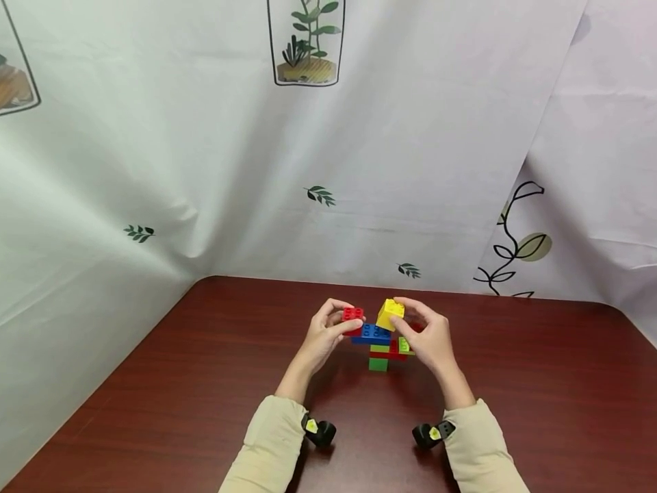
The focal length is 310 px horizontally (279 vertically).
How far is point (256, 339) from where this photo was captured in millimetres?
655

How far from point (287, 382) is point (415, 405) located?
215 millimetres

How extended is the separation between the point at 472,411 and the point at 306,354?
22.9cm

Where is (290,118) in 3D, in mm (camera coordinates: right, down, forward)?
(-63, -239, 544)

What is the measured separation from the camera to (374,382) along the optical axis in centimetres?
53.0

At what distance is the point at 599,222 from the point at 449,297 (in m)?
0.34

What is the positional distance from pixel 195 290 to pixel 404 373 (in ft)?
1.75

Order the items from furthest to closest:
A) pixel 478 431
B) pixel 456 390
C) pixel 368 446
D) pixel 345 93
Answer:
pixel 345 93
pixel 368 446
pixel 456 390
pixel 478 431

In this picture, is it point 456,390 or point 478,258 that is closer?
point 456,390

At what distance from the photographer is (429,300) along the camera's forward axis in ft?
2.38

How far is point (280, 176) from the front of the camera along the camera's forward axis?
0.62 m

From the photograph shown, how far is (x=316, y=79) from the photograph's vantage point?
507 mm

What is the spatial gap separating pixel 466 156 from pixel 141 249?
60.4 cm

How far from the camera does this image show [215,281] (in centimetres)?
84.4

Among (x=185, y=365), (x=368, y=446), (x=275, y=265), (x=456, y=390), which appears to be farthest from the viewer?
(x=275, y=265)

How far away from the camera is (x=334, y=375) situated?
21.59 inches

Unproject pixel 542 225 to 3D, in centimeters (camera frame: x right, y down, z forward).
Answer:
(44.1, -4.7, 60.6)

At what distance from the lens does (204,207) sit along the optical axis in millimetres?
669

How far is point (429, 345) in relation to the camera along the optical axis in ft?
1.39

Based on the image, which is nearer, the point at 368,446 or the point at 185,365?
the point at 368,446

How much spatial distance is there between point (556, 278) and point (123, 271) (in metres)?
0.85

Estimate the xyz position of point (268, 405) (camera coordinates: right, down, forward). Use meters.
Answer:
(-0.074, 0.222, 0.408)
